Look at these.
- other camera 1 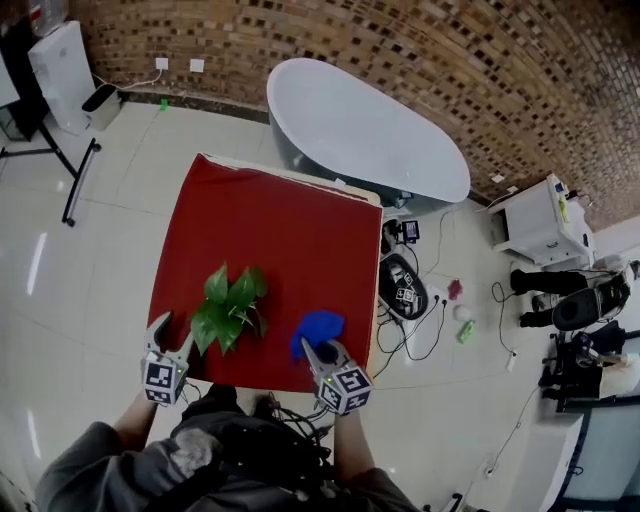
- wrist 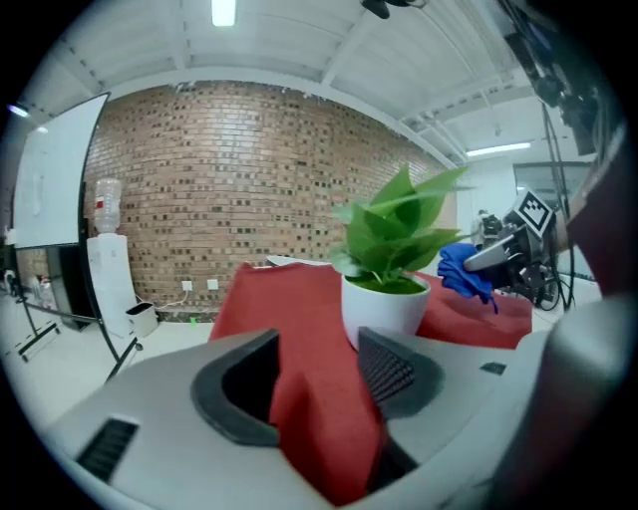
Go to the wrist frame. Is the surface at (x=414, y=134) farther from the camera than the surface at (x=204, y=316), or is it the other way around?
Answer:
The surface at (x=414, y=134).
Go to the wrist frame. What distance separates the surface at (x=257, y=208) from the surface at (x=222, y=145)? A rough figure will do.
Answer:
About 0.8 m.
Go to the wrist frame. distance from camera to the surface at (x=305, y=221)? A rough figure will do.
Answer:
About 1.6 m.
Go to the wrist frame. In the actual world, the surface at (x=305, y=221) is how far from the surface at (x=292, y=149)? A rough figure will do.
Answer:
About 0.8 m.
